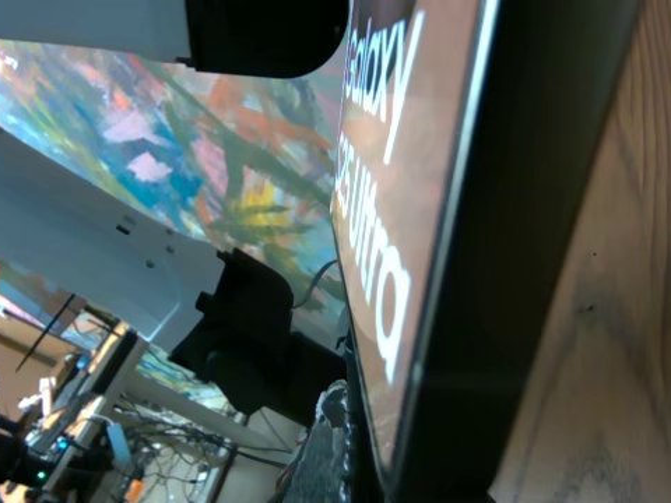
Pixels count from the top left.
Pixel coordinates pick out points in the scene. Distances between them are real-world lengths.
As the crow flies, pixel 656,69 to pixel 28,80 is 1.30 m.
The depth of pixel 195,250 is 0.31 m.
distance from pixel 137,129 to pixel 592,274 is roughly 1.12 m
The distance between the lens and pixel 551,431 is 0.25 m.
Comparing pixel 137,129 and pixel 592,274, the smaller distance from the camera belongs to pixel 592,274.
